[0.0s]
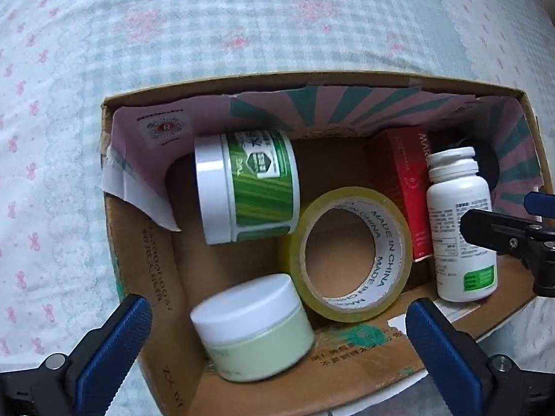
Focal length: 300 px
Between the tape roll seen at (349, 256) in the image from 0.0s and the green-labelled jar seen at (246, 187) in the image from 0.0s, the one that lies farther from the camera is the tape roll.
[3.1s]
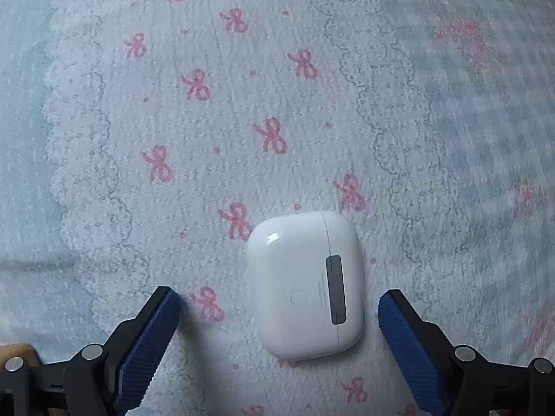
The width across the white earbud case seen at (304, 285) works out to 4.4 cm.
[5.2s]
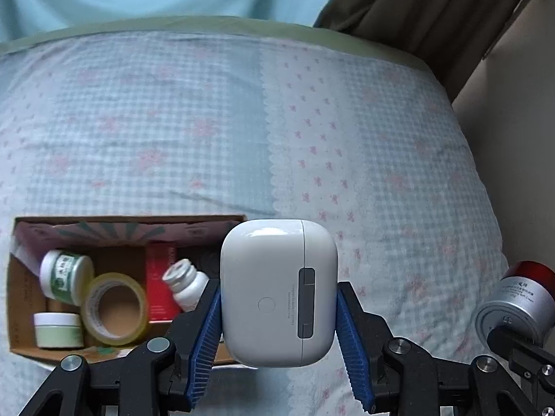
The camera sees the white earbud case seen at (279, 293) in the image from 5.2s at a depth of 10.1 cm.
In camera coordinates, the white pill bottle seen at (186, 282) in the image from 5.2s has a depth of 33.1 cm.
